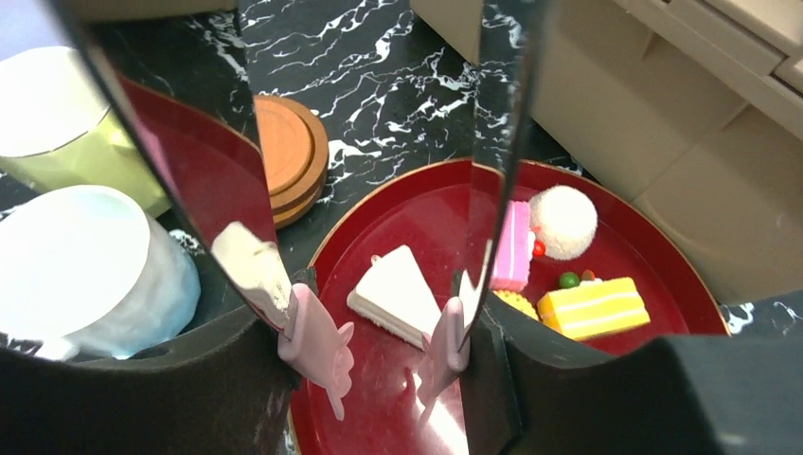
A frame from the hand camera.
toward the white puff at (562, 208), the camera-relative depth direction for the white mug at (101, 286): farther
Horizontally, the gripper falls on this side of the white mug at (101, 286) in the photo: right
Compared with the jaws, the white puff at (562, 208) is further to the right in the image.
